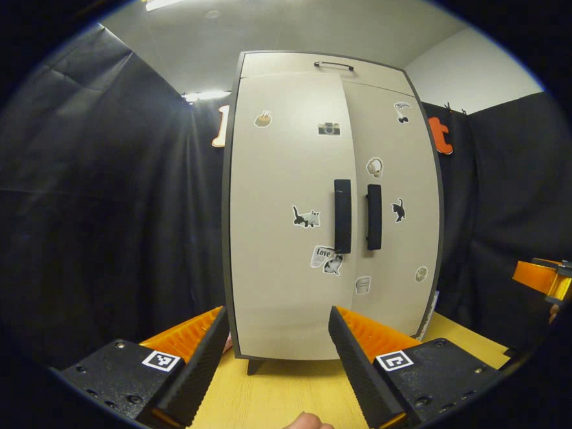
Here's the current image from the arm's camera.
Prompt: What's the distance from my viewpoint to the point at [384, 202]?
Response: 35.7 cm.

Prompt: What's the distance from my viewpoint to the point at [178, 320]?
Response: 64.9 cm.

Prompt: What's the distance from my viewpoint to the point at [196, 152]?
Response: 87.4 cm.

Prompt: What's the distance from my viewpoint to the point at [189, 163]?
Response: 84.3 cm.

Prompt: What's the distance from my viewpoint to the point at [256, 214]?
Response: 33.0 cm.

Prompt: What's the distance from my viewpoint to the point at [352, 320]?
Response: 11.5 cm.

